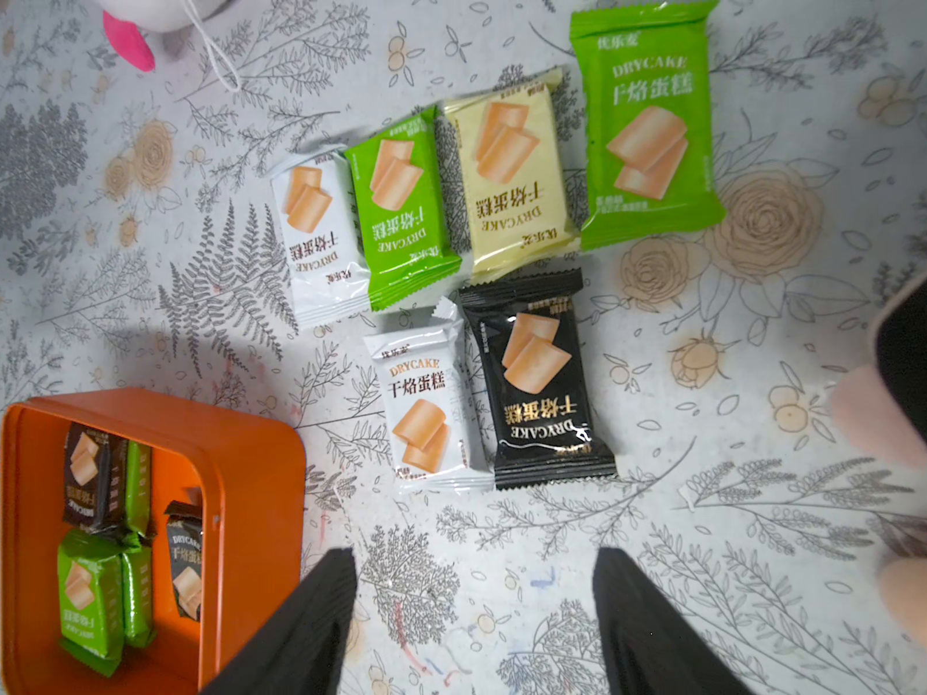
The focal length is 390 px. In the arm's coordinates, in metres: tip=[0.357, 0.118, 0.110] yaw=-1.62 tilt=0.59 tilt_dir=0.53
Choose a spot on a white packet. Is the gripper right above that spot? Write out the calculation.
White packet: at (331, 276)
Spot straight below the gripper: (540, 474)
Gap right in the image: about -0.110 m
Gap up in the image: about 0.088 m
Image right, in the arm's axes = (cos(yaw), sin(yaw)) = (cos(-1.62), sin(-1.62)) = (-0.049, -0.999)
Image up, in the arm's axes = (-sin(yaw), cos(yaw)) = (0.999, -0.049)
Move = gap right * image right + gap up * image up = -0.110 * (-0.049, -0.999) + 0.088 * (0.999, -0.049) = (0.093, 0.106) m
Target = tip + move = (0.357, 0.118) + (0.093, 0.106) = (0.450, 0.224) m
Distance to move = sqrt(0.093^2 + 0.106^2) = 0.141 m
Lined up (within 0.02 m)? 0.141 >= 0.02, so no
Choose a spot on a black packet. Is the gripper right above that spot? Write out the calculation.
Black packet: at (551, 447)
Spot straight below the gripper: (540, 474)
Gap right in the image: about 0.005 m
Gap up in the image: about 0.012 m
Image right, in the arm's axes = (cos(yaw), sin(yaw)) = (cos(-1.62), sin(-1.62)) = (-0.049, -0.999)
Image up, in the arm's axes = (-sin(yaw), cos(yaw)) = (0.999, -0.049)
Move = gap right * image right + gap up * image up = 0.005 * (-0.049, -0.999) + 0.012 * (0.999, -0.049) = (0.012, -0.006) m
Target = tip + move = (0.357, 0.118) + (0.012, -0.006) = (0.369, 0.112) m
Distance to move = sqrt(0.012^2 + (-0.006)^2) = 0.013 m
Lined up (within 0.02 m)? 0.013 < 0.02, so yes
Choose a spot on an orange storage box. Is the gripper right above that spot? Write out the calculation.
Orange storage box: at (234, 454)
Spot straight below the gripper: (540, 474)
Gap right in the image: about -0.148 m
Gap up in the image: about 0.002 m
Image right, in the arm's axes = (cos(yaw), sin(yaw)) = (cos(-1.62), sin(-1.62)) = (-0.049, -0.999)
Image up, in the arm's axes = (-sin(yaw), cos(yaw)) = (0.999, -0.049)
Move = gap right * image right + gap up * image up = -0.148 * (-0.049, -0.999) + 0.002 * (0.999, -0.049) = (0.009, 0.148) m
Target = tip + move = (0.357, 0.118) + (0.009, 0.148) = (0.366, 0.266) m
Distance to move = sqrt(0.009^2 + 0.148^2) = 0.148 m
Lined up (within 0.02 m)? 0.148 >= 0.02, so no
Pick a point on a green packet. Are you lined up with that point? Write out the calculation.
Green packet: at (639, 47)
Spot straight below the gripper: (540, 474)
Gap right in the image: about 0.040 m
Gap up in the image: about 0.158 m
Image right, in the arm's axes = (cos(yaw), sin(yaw)) = (cos(-1.62), sin(-1.62)) = (-0.049, -0.999)
Image up, in the arm's axes = (-sin(yaw), cos(yaw)) = (0.999, -0.049)
Move = gap right * image right + gap up * image up = 0.040 * (-0.049, -0.999) + 0.158 * (0.999, -0.049) = (0.156, -0.048) m
Target = tip + move = (0.357, 0.118) + (0.156, -0.048) = (0.513, 0.070) m
Distance to move = sqrt(0.156^2 + (-0.048)^2) = 0.163 m
Lined up (within 0.02 m)? 0.163 >= 0.02, so no
